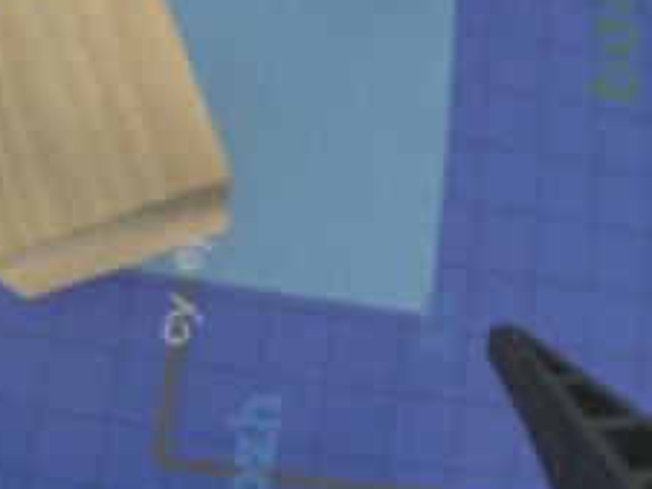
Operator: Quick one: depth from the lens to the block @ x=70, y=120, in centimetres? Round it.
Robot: The block @ x=70, y=120 sits about 13 cm away.
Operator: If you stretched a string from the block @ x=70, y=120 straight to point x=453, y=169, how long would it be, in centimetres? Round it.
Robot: roughly 9 cm
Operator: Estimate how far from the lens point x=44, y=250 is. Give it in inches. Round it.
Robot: About 5 in.
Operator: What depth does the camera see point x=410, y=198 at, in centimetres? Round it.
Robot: About 18 cm.
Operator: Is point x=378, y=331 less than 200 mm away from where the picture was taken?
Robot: Yes
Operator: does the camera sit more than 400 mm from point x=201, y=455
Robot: No
